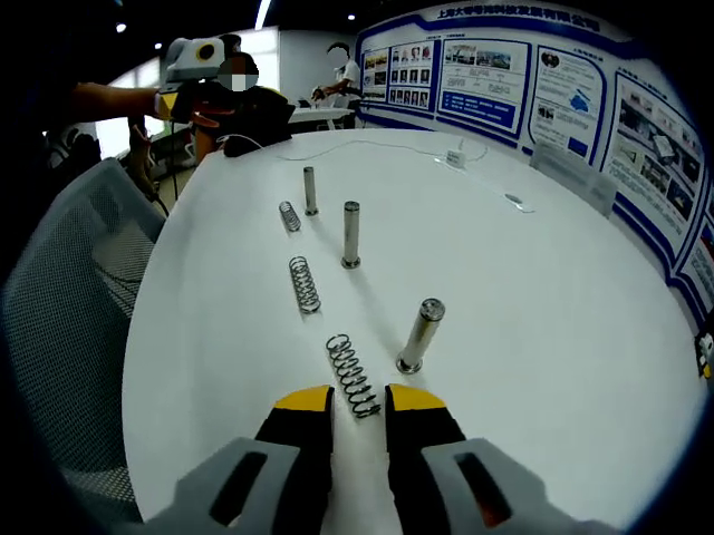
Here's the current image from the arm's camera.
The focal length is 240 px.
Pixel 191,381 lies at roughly 11.5 centimeters from the camera.
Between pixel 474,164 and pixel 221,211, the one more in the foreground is pixel 221,211.
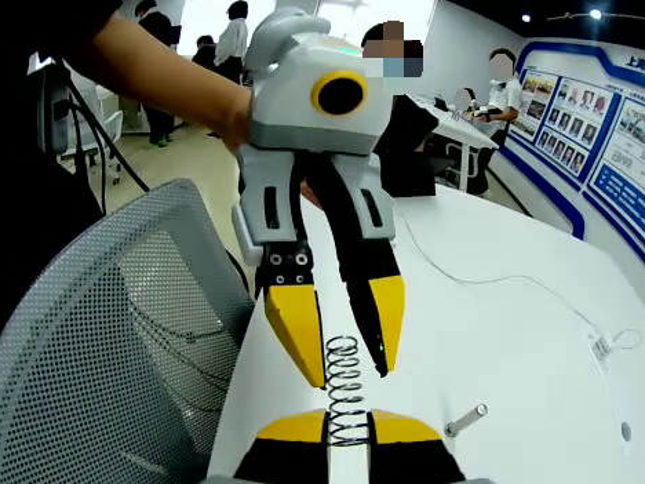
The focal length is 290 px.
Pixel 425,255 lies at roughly 45.7 centimeters from the camera.
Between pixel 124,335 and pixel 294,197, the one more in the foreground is pixel 294,197.
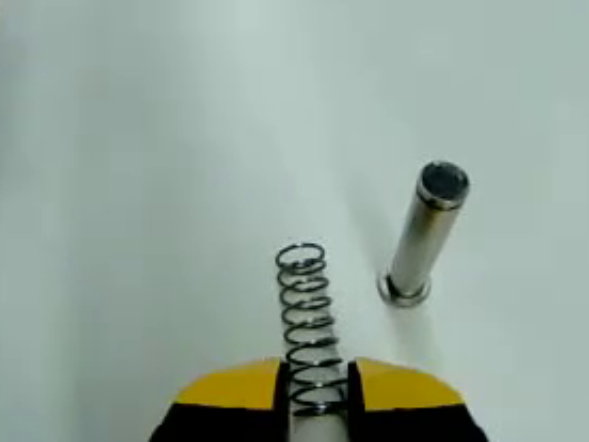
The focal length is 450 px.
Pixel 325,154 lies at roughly 17.1 centimeters from the camera.
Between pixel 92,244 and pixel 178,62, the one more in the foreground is pixel 92,244.
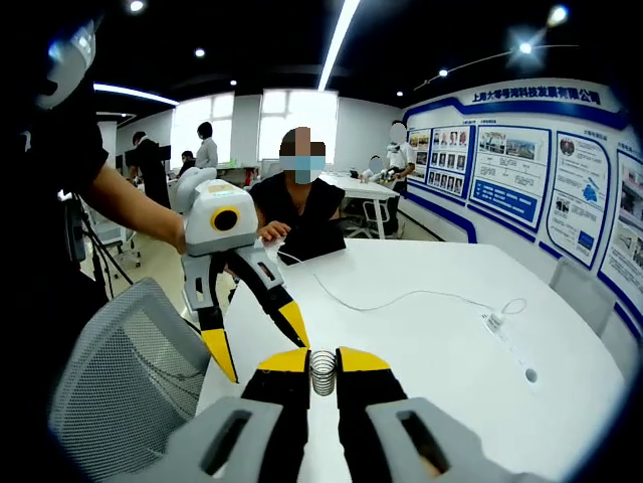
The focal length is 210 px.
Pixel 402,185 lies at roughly 241.6 centimeters from the camera.
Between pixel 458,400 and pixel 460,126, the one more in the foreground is pixel 458,400.
